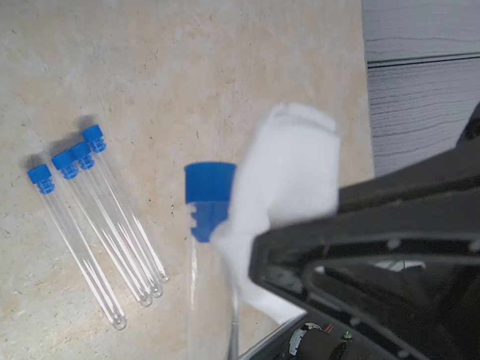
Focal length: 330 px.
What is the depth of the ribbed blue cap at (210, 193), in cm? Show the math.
Real size: about 1.7 cm
Endpoints: (210, 162), (210, 237)
Apparent size = 237 - 162 = 75 px
Depth = focal length * real size / apparent size = 330 * 1.7 / 75 = 7.5 cm
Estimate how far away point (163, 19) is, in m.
0.324
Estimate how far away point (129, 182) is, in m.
0.317
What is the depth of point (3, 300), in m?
0.264
